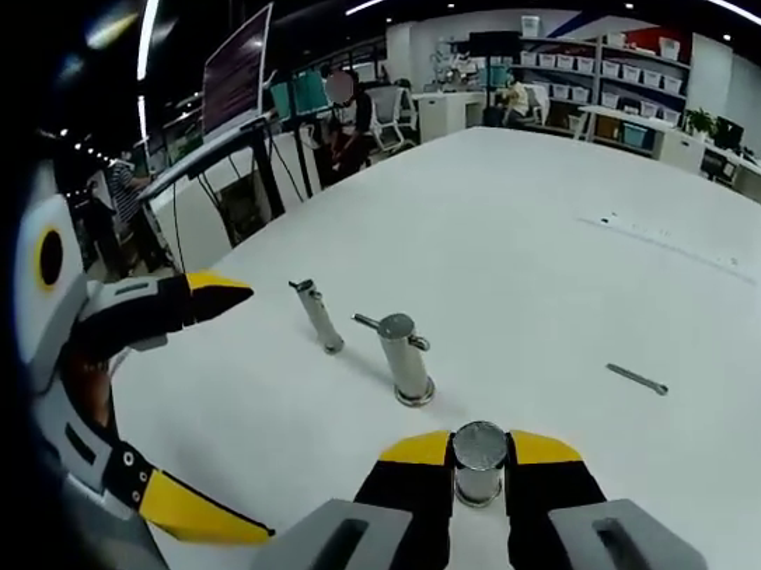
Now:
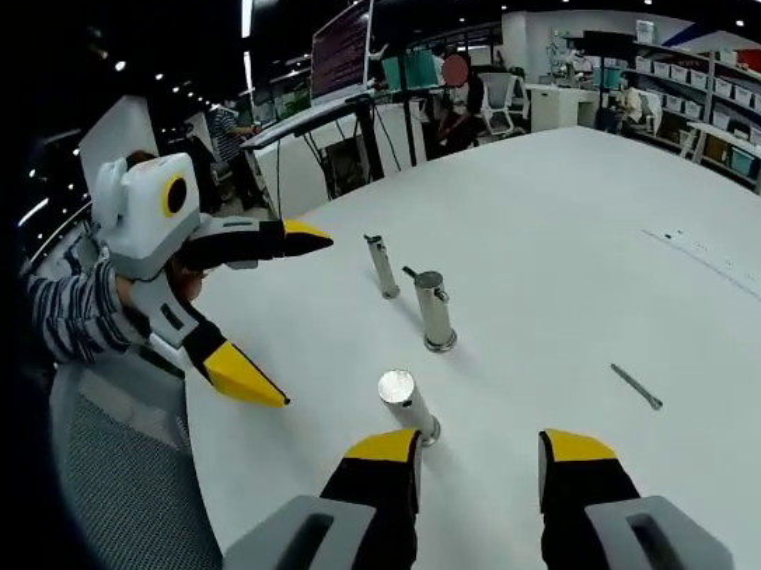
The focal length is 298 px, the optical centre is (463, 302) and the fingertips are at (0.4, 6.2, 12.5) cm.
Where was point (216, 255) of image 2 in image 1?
[115, 337]
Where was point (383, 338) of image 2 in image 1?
[345, 404]
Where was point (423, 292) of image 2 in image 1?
[392, 342]
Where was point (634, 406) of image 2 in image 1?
[642, 398]
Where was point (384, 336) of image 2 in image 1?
[346, 402]
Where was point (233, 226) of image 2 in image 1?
[127, 292]
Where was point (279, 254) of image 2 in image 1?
[190, 320]
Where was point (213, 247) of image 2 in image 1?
[110, 325]
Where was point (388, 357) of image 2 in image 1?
[361, 427]
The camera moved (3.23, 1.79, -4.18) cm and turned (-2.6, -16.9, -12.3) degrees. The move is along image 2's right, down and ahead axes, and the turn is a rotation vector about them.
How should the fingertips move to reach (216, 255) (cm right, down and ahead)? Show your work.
Match in image 1: (115, 337)
Lens distortion: too large to triangulate
Depth by eye ~ 17.5 cm
Right of the camera ~ -19.8 cm
Down from the camera ~ -3.7 cm
Offset = (right, down, depth) - fingertips = (-19.8, -3.7, 17.5) - (0.4, 6.2, 12.5) = (-20.2, -9.9, 5.0) cm
Between the fingers? no
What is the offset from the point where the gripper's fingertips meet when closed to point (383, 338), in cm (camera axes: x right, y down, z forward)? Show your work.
Match in image 1: (345, 404)
Lens distortion: too large to triangulate
Depth by eye ~ 24.5 cm
Right of the camera ~ -6.8 cm
Down from the camera ~ 3.1 cm
Offset = (right, down, depth) - fingertips = (-6.8, 3.1, 24.5) - (0.4, 6.2, 12.5) = (-7.2, -3.1, 12.0) cm
Between the fingers? no
